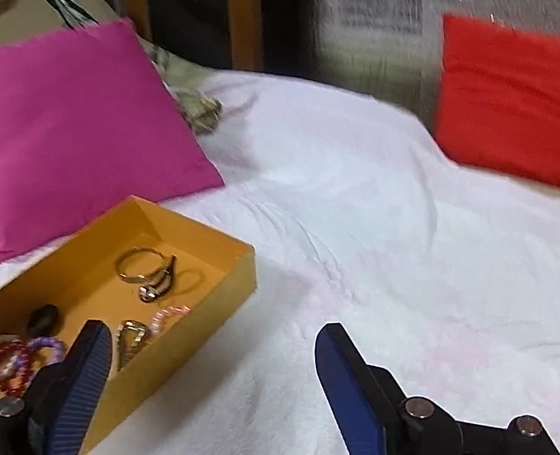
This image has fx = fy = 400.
- How far off is the red cushion seen at (513, 101) from whoever took this picture?
- around 767 mm
- Is the distance from the camera to pixel (500, 162) greater than the distance to pixel (258, 257)?
- yep
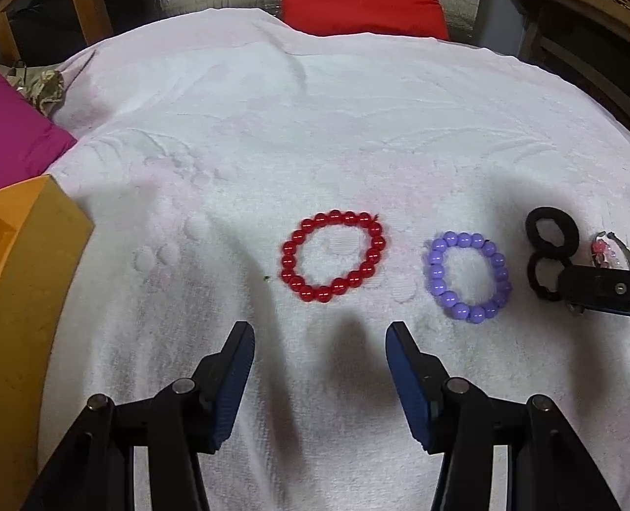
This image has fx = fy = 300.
- How far off is the white towel seen at (318, 135) from whoever took this picture?
- around 235 mm
- Is the distance from the camera to pixel (105, 310) greater than the distance to pixel (95, 81)?
- nope
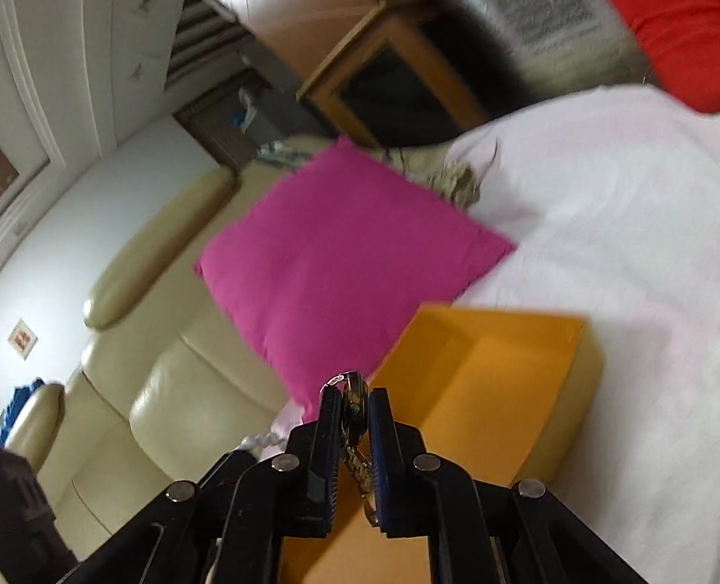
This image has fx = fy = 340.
- How far off is the watch seen at (353, 410) from whoever took this picture?
- around 115 mm
- Is the distance from the camera to pixel (239, 32) greater than the distance to the box seen at (489, 377)?
- yep
